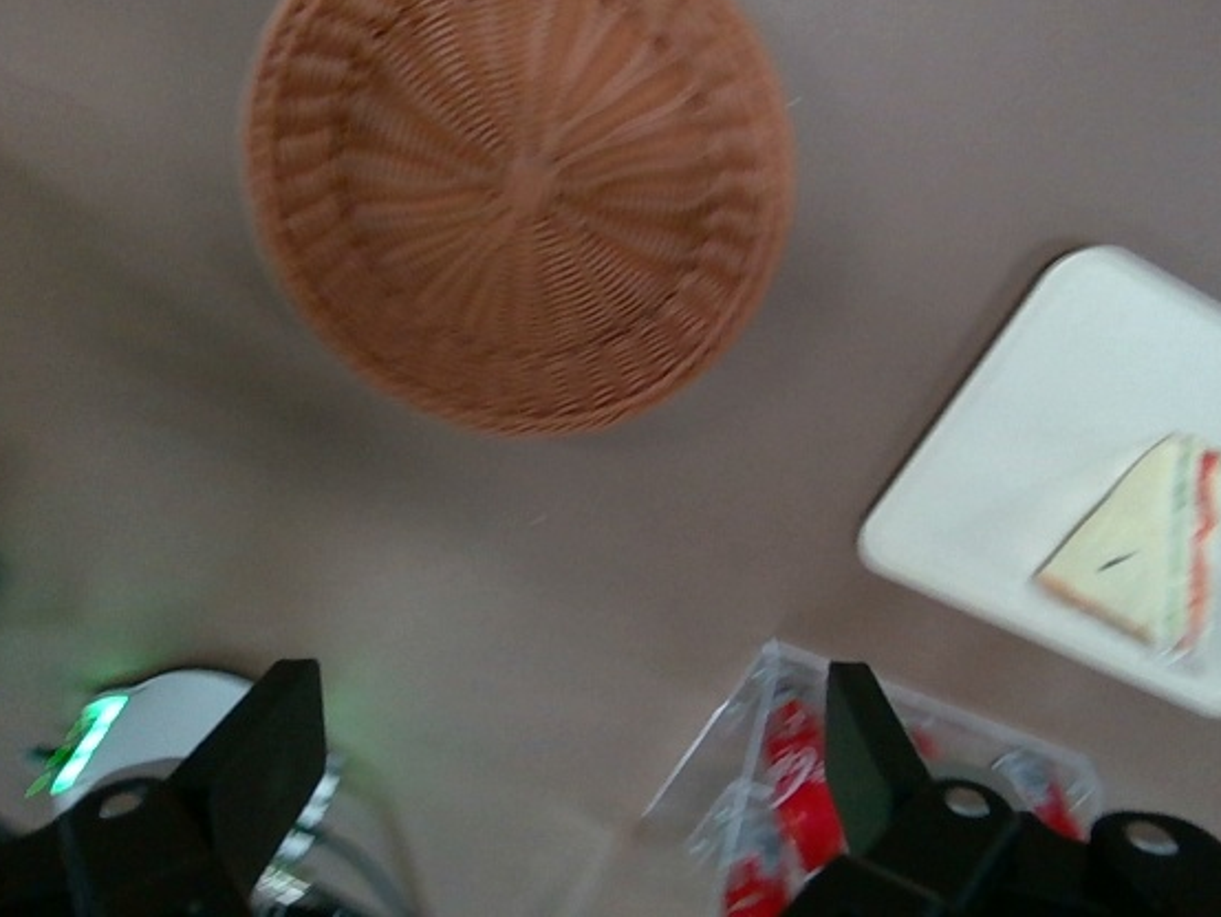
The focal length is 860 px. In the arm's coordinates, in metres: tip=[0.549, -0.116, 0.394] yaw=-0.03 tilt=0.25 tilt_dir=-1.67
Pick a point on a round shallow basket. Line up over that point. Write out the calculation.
Round shallow basket: pixel (519, 135)
Where the gripper would land: (631, 226)
Offset right in the image ≈ -0.064 m
Offset up in the image ≈ 0.054 m
Image right, in the arm's axes = (cos(yaw), sin(yaw)) = (cos(-0.03), sin(-0.03)) = (1.000, -0.030)
Image up, in the arm's axes = (-sin(yaw), cos(yaw)) = (0.030, 1.000)
Move = offset right × image right + offset up × image up = -0.064 × (1.000, -0.030) + 0.054 × (0.030, 1.000) = (-0.062, 0.056) m
Goal = tip + move = (0.549, -0.116) + (-0.062, 0.056) = (0.487, -0.060) m
Length of the move = √((-0.062)² + 0.056²) = 0.084 m
Lined up before moving (within 0.02 m)? 0.084 ≥ 0.02, so no
